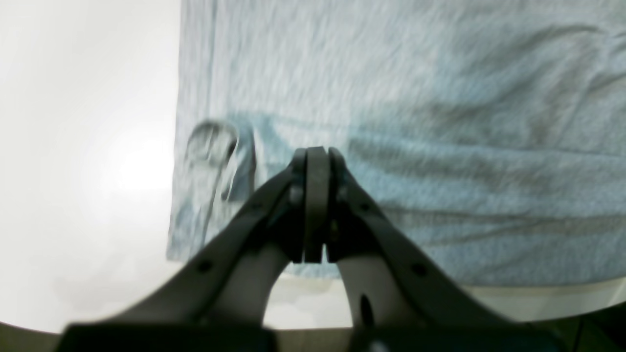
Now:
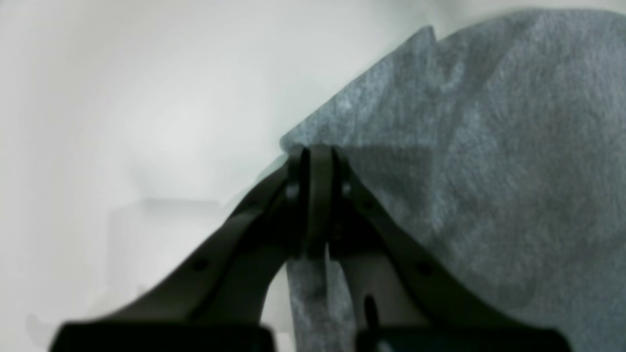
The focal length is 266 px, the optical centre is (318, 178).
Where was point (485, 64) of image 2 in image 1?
out of view
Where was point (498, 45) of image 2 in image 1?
out of view
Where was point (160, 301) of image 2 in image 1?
on the gripper
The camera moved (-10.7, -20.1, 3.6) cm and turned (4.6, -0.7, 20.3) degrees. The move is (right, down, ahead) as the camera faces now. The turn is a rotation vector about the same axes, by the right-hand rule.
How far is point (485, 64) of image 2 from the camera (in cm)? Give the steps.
In image 1: out of view, so can't triangulate
Depth by eye ≈ 12.2 cm
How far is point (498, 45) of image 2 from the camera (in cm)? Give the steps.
In image 1: out of view, so can't triangulate
Depth by eye ≈ 12.1 cm
